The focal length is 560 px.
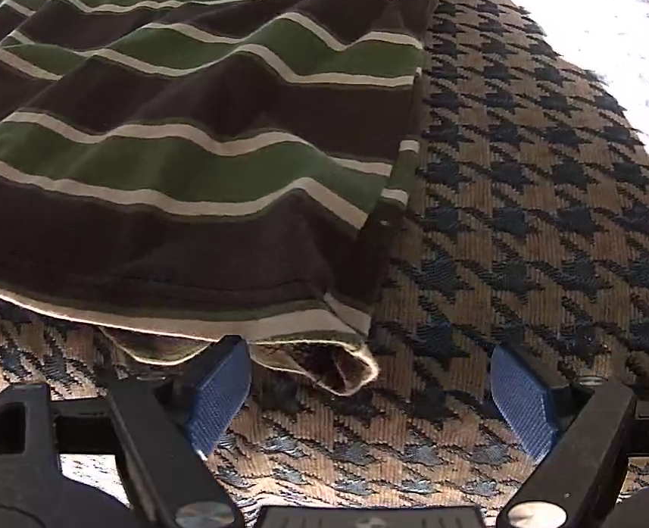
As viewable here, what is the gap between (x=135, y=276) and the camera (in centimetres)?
19.3

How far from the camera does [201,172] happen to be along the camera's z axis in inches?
8.41

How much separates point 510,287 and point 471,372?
0.032 m

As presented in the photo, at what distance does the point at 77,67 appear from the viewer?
25.5cm

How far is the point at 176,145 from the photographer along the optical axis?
21.6 cm

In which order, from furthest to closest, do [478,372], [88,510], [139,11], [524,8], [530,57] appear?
[139,11] → [524,8] → [530,57] → [478,372] → [88,510]

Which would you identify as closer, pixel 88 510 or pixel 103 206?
pixel 88 510

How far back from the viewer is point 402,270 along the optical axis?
18.8 centimetres

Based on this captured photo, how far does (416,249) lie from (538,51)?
0.137 meters

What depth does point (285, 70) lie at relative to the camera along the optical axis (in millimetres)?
241

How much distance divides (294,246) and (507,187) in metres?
0.082

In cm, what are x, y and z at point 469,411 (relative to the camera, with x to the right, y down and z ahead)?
(4.6, 4.8, 17.2)

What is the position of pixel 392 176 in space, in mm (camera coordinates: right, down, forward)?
(25, -32, 206)

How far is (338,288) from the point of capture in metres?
0.182

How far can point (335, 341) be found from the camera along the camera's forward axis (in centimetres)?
16.7

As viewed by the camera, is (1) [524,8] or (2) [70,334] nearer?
(2) [70,334]

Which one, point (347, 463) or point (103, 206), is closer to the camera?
point (347, 463)

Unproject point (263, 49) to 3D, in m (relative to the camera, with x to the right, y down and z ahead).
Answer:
(-0.028, -0.096, 0.241)

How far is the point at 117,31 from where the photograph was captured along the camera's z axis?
0.304m

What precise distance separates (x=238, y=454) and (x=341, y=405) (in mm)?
42

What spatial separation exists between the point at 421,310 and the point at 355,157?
67 mm

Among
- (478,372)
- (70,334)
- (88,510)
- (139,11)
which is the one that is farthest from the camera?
(139,11)

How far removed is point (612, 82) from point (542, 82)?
0.035 m
